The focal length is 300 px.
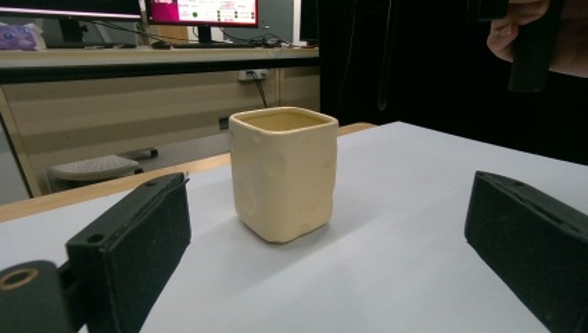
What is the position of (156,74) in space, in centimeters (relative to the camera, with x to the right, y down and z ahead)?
(-45.7, -30.5, 98.9)

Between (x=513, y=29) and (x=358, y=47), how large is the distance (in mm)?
1252

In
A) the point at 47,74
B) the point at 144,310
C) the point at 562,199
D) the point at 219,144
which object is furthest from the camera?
the point at 219,144

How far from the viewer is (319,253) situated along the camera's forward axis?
0.886 feet

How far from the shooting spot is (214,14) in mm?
1644

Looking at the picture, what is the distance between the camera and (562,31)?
8.53 inches

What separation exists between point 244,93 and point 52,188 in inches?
46.28

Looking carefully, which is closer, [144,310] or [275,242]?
[144,310]

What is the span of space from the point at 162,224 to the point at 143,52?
4.442 ft

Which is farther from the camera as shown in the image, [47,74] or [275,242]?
[47,74]

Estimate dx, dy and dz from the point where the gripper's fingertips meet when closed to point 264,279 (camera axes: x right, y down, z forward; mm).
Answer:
(-34, 82, 125)

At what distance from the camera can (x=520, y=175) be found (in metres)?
0.429

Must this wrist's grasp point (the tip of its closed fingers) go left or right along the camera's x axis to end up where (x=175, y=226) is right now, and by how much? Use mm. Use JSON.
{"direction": "left", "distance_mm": 45}

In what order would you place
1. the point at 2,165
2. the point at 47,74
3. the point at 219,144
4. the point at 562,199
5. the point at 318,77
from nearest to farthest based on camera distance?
1. the point at 562,199
2. the point at 47,74
3. the point at 2,165
4. the point at 318,77
5. the point at 219,144

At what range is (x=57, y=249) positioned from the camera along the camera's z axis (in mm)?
270

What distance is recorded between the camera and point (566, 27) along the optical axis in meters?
0.216

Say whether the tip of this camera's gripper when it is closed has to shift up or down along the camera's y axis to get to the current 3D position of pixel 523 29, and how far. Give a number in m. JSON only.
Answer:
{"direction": "up", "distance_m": 0.106}

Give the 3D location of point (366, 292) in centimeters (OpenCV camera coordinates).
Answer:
(5.5, 9.5, 22.8)

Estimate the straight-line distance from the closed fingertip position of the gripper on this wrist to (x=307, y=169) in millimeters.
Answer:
143

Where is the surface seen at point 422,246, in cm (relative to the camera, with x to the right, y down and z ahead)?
(11.9, 7.4, 28.0)

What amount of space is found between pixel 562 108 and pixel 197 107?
4.435 feet

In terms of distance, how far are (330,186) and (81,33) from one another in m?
1.717

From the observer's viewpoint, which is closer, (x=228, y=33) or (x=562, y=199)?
(x=562, y=199)

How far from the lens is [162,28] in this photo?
5.453 feet

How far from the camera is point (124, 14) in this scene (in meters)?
1.435

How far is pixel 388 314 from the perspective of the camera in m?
0.209

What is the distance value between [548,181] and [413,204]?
22.2cm
